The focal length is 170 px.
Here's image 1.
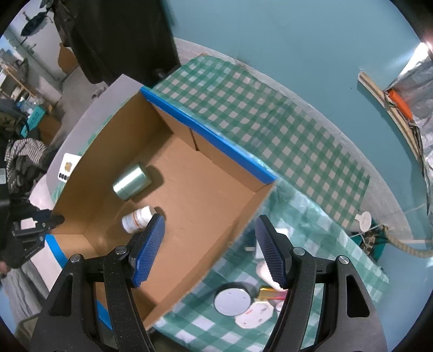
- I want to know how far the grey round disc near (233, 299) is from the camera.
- About 8.2 inches from the camera.
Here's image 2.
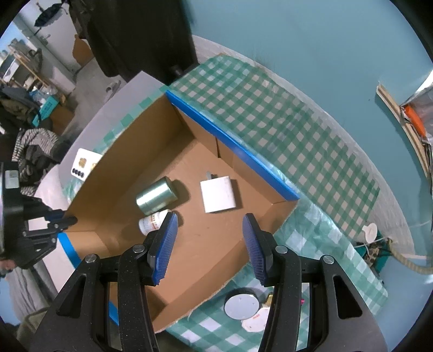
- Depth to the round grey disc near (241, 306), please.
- Estimated at 8.2 inches.
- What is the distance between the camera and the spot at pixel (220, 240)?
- Roughly 10.4 inches from the viewpoint.
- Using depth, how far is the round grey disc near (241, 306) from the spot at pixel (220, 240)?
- approx 4.9 inches
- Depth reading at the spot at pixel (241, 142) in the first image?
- Depth: 25.4 inches.
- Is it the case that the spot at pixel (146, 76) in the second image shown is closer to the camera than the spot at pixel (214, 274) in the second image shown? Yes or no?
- no
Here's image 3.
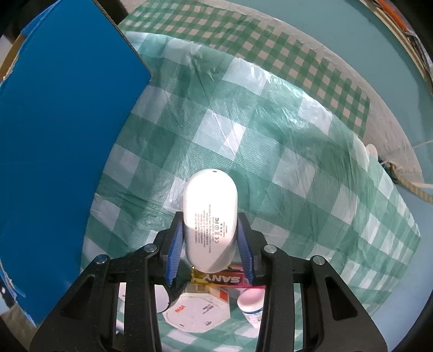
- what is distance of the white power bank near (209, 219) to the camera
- I'd estimate 3.9 inches.
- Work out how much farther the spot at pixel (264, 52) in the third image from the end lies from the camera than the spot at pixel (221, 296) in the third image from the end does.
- 13.7 inches, approximately.
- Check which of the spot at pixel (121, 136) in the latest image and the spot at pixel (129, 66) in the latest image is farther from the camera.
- The spot at pixel (121, 136) in the latest image is the more distant one.
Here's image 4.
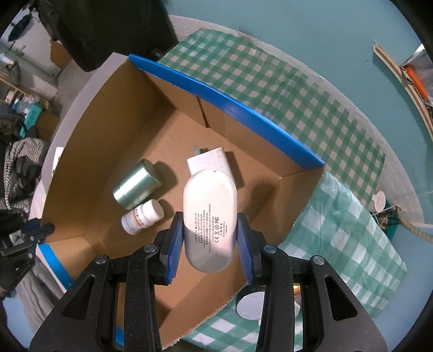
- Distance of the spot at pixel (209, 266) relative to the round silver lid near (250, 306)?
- 5.7 inches or so.
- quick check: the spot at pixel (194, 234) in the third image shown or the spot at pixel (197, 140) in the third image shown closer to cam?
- I'd say the spot at pixel (194, 234) in the third image shown.
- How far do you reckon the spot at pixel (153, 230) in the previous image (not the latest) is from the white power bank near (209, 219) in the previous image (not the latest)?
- Straight line: 2.4 inches.
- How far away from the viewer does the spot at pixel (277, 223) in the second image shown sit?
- Somewhere near 6.5 inches.
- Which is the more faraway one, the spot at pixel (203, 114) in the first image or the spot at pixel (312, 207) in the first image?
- That would be the spot at pixel (203, 114) in the first image.
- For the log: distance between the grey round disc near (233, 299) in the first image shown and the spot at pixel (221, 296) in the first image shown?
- That's roughly 0.8 inches.
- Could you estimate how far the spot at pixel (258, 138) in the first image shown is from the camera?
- 25.0 inches.
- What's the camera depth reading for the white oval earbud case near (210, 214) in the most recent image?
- 4.1 inches.
